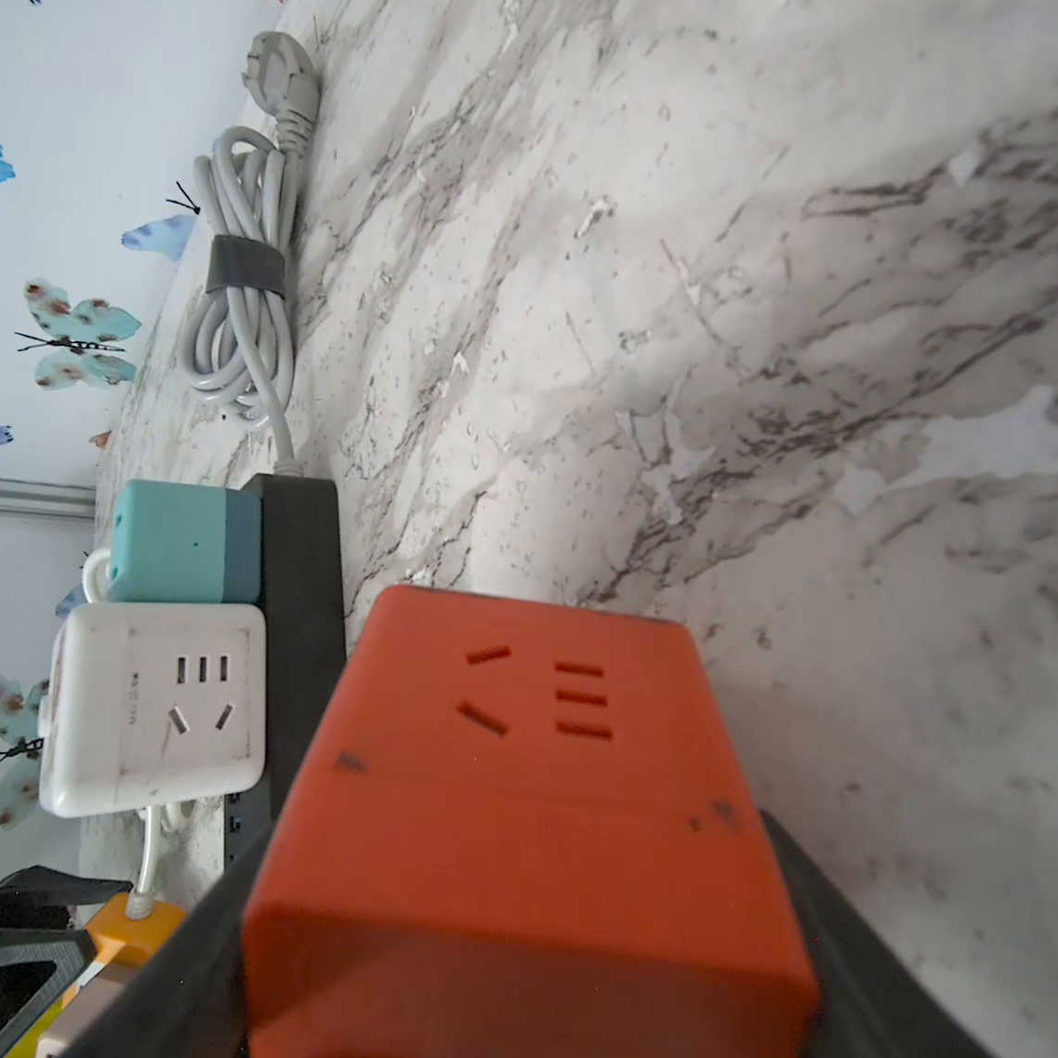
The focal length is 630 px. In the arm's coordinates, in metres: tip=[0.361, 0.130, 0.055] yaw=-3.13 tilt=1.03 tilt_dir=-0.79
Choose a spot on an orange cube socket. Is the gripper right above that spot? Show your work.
Orange cube socket: at (523, 893)
Going straight down, the gripper lands at: (691, 802)
Offset right in the picture ≈ 0.026 m (measured in the arm's xy plane; from this camera angle, the point appears left of the landing spot)
Offset up in the picture ≈ 0.007 m (measured in the arm's xy plane; from this camera angle, the point appears below the landing spot)
Picture right, in the arm's axes = (cos(yaw), sin(yaw)) = (cos(-3.13), sin(-3.13)) = (-1.000, -0.012)
Picture up, in the arm's axes = (-sin(yaw), cos(yaw)) = (0.012, -1.000)
Move = offset right × picture right + offset up × picture up = 0.026 × (-1.000, -0.012) + 0.007 × (0.012, -1.000) = (-0.026, -0.007) m
Goal = tip + move = (0.361, 0.130) + (-0.026, -0.007) = (0.335, 0.123) m
Distance to move = √((-0.026)² + (-0.007)²) = 0.027 m
Lined up (within 0.02 m)? 0.027 ≥ 0.02, so no
